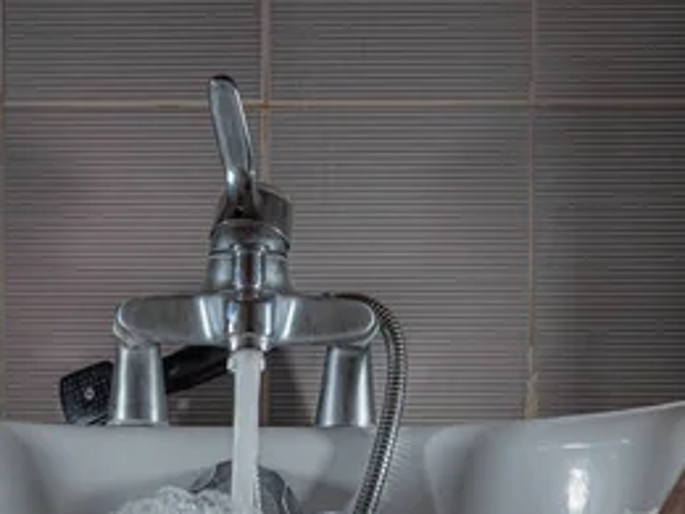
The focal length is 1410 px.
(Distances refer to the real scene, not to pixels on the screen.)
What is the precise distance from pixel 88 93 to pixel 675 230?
527 mm

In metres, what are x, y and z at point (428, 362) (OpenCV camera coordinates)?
(0.07, 0.09, 1.24)

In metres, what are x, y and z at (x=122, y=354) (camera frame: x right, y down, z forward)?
(-0.17, 0.07, 1.08)

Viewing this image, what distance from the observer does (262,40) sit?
125cm

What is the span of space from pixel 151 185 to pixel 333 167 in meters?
0.16

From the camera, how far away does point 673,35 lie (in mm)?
1276

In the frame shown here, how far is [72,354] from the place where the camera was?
4.01ft

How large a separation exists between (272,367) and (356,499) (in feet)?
0.83

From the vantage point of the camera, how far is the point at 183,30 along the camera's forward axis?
1246 mm

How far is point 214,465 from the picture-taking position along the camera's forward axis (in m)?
0.98

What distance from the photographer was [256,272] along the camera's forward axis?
3.30ft

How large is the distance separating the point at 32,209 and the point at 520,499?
52 centimetres

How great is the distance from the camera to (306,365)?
1.22 m

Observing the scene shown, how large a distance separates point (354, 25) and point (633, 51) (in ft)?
0.80

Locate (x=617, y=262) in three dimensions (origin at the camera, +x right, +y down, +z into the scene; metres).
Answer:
(0.24, 0.01, 1.26)

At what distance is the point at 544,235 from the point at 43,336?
446 mm

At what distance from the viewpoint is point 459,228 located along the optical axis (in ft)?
4.09

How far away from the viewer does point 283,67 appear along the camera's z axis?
49.2 inches
